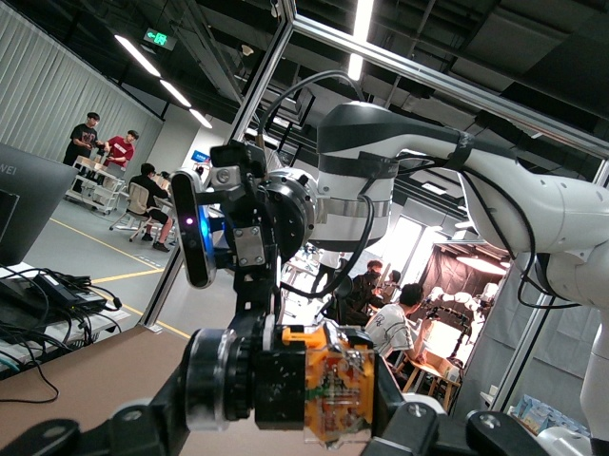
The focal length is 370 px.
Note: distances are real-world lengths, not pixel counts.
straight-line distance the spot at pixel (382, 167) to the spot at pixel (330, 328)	27.9cm
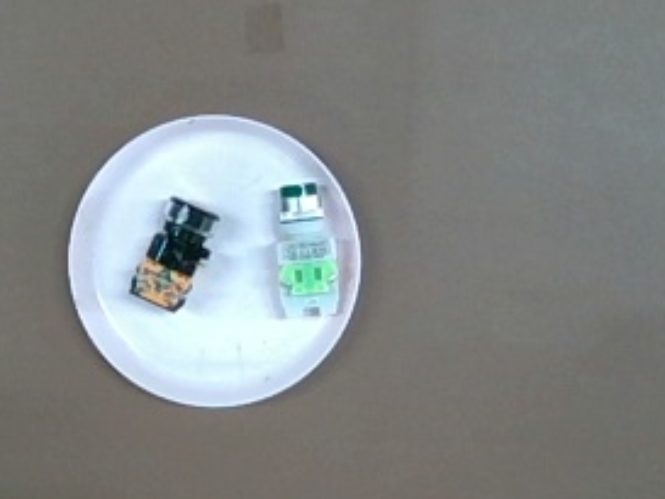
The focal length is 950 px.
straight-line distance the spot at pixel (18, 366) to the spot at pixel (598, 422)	38.2cm
